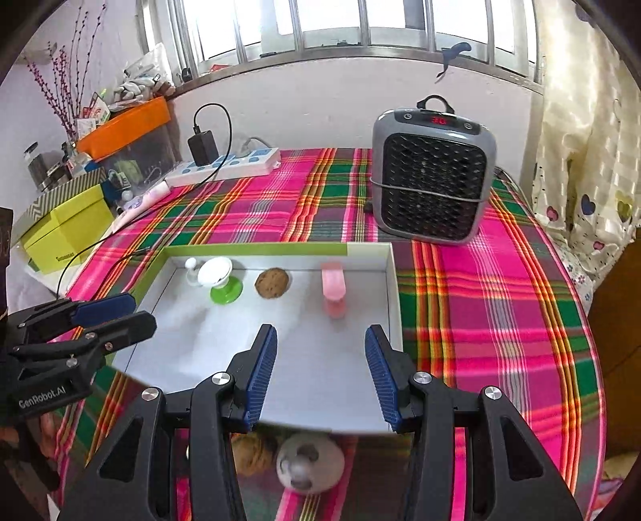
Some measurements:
**Question:** Find which of pixel 220,281 and pixel 236,131 lies farther from the camera.
a. pixel 220,281
b. pixel 236,131
**Answer:** b

**Question:** Find the real distance, not the image one, between pixel 258,409 and pixel 236,131.
a. 43.4 inches
b. 77.0 inches
c. 13.8 inches
d. 24.4 inches
**Answer:** d

**Question:** Are the camera and pixel 258,409 separated by more than 1.3 inches?
a. Yes
b. No
**Answer:** a

**Question:** Has pixel 237,101 got more than 9 inches of space between it and the camera?
a. No
b. Yes
**Answer:** b

**Question:** Give me the range from the camera to pixel 182,398.
a. 6.4 inches
b. 1.8 inches
c. 2.7 inches
d. 4.2 inches
**Answer:** c

**Question:** farther from camera: pixel 253,407 or pixel 160,324?
a. pixel 253,407
b. pixel 160,324
**Answer:** b

**Question:** Pixel 237,101 from pixel 253,407, distance?
a. 51.9 inches
b. 11.3 inches
c. 24.2 inches
**Answer:** c

**Question:** For the log: distance between pixel 182,398 and pixel 160,324?
a. 29.8 inches
b. 6.9 inches
c. 14.4 inches
d. 3.3 inches
**Answer:** b

